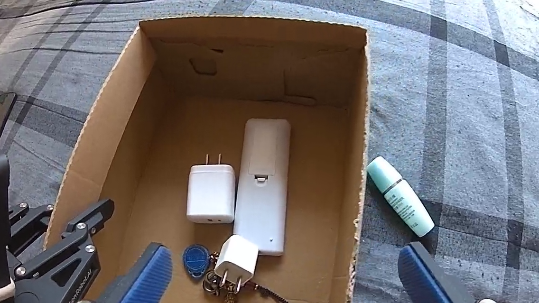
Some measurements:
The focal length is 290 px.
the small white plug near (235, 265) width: 1.2 inches
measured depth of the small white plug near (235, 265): 8.6 inches
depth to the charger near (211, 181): 10.2 inches
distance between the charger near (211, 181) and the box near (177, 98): 5.2 inches
